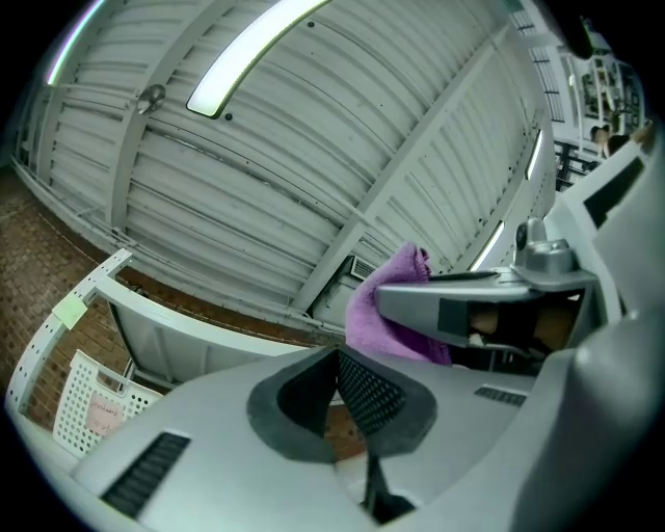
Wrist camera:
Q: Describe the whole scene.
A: A wide-angle view from a gripper looks across a large indoor space with a pale ribbed roof and brick at the left. A purple cloth hangs over a grey mechanical part near the middle, and a white basket with holes sits at the lower left. Pale grey gripper parts fill the bottom of the view.
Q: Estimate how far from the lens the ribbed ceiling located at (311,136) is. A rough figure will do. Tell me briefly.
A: Roughly 94 centimeters.
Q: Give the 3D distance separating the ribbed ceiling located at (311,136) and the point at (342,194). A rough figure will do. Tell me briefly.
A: It comes to 51 centimeters.
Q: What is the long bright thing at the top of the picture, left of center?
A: A ceiling light.
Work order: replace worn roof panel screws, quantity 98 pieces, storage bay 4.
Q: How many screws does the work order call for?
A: 98 pieces
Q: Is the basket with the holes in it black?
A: No, it's white.
